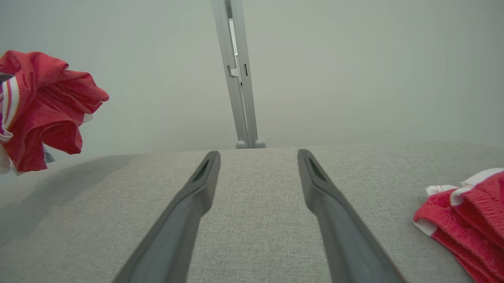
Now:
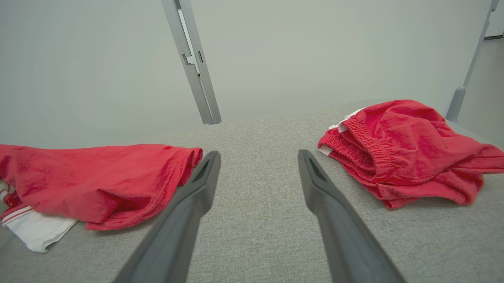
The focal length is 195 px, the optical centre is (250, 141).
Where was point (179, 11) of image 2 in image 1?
[230, 20]
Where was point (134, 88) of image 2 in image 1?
[172, 96]
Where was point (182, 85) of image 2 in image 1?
[222, 98]
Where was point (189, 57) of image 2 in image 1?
[233, 69]
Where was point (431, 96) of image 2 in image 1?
out of view
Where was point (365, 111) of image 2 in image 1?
[498, 182]
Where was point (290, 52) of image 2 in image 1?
[348, 73]
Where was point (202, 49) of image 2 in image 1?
[248, 62]
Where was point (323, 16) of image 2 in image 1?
[395, 35]
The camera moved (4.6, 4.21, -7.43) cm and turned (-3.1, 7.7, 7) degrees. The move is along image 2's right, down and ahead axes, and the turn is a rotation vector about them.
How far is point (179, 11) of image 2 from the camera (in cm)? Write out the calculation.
Match in image 1: (230, 20)
Lens distortion: small
Without the rotation = (230, 20) rotated by (3.1, -7.7, -7) degrees = (185, 6)
Disparity in x = 185 − 179 = 6 px, too small to triangulate
Depth by eye ≈ 58.2 cm
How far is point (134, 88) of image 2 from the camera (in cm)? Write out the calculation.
Match in image 1: (172, 96)
Lens distortion: small
Without the rotation = (172, 96) rotated by (3.1, -7.7, -7) degrees = (132, 94)
Disparity in y = 94 − 88 = 6 px, too small to triangulate
Depth by eye ≈ 69.4 cm
